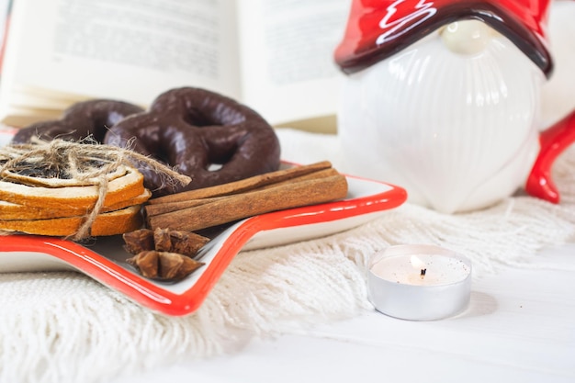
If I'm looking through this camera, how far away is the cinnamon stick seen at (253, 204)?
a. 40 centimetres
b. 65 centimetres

a.

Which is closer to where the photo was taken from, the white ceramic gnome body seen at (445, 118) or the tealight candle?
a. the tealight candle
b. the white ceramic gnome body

a.

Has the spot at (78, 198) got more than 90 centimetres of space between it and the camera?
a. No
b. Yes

a.

